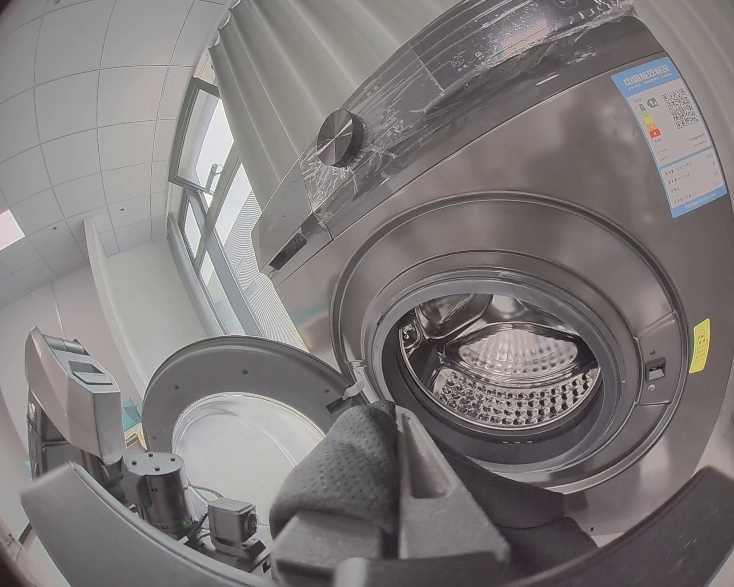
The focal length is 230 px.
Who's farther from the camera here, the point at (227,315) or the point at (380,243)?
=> The farther one is the point at (227,315).
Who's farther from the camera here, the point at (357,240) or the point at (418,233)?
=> The farther one is the point at (357,240).
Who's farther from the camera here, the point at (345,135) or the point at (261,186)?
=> The farther one is the point at (261,186).
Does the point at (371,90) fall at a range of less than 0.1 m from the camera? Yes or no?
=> No.
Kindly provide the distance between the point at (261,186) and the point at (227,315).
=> About 2.229 m.
